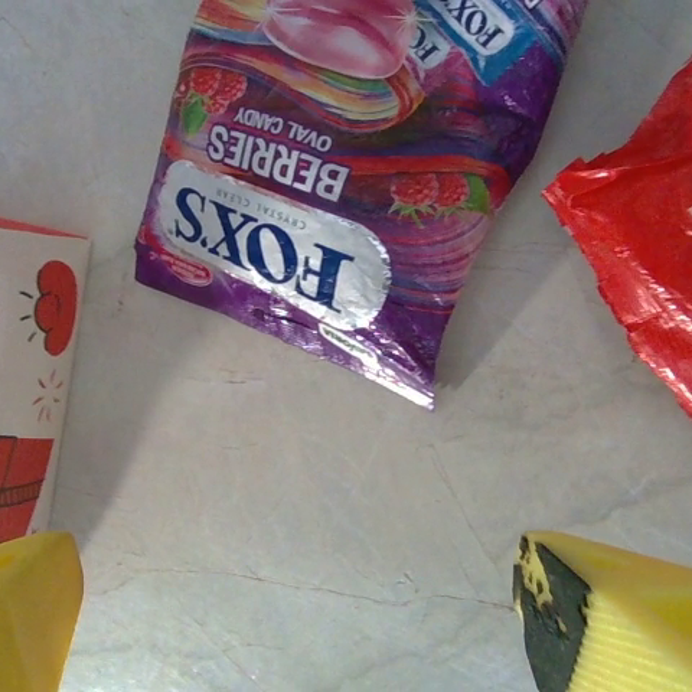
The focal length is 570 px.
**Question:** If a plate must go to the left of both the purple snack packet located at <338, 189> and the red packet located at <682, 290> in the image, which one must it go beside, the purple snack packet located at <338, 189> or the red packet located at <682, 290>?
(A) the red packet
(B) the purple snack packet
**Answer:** B

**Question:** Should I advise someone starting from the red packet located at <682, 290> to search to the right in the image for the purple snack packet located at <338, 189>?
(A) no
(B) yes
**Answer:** A

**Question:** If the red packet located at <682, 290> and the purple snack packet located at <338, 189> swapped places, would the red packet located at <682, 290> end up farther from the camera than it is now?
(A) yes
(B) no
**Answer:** A

